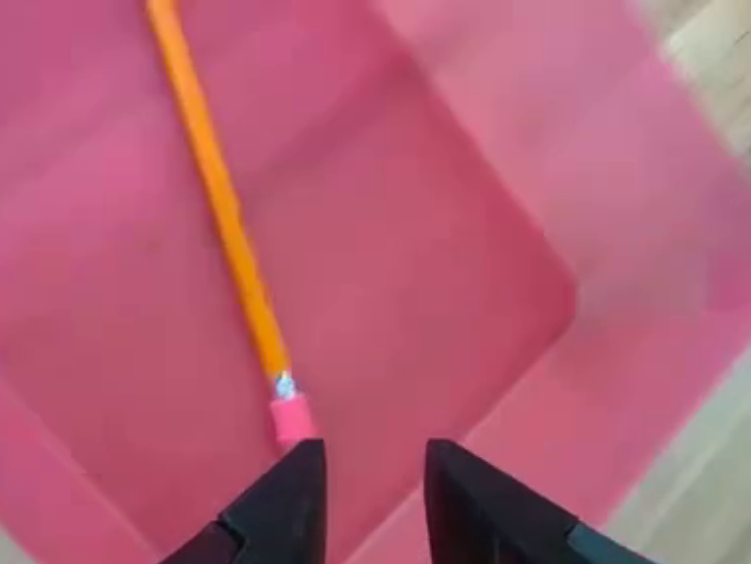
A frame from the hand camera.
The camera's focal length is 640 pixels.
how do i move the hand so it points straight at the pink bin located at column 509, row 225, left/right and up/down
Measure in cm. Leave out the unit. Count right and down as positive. 5.3, -2.3
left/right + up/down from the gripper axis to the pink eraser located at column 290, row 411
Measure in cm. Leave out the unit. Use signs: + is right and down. -2.1, 2.3
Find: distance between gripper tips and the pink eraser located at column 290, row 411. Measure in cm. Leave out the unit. 8.1
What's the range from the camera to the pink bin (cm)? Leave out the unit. 22.5
